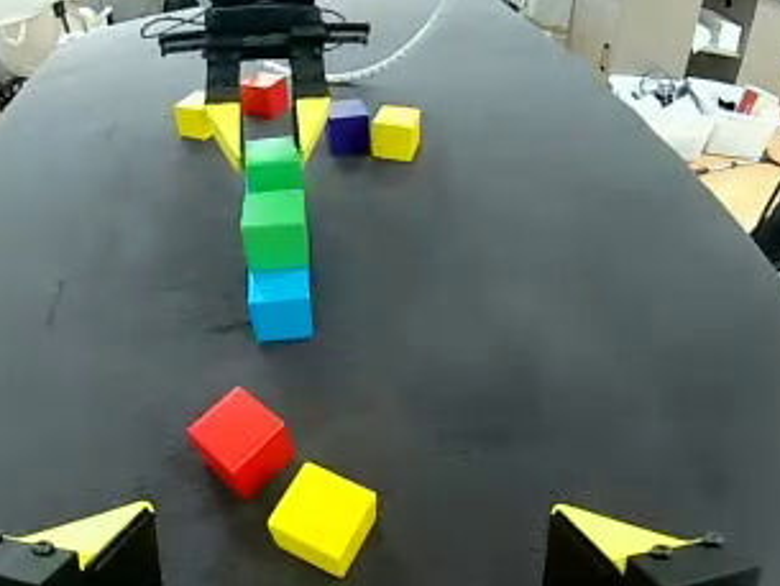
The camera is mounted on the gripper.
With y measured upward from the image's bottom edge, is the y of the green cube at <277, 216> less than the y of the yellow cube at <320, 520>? no
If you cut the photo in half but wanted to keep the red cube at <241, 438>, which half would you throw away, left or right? right
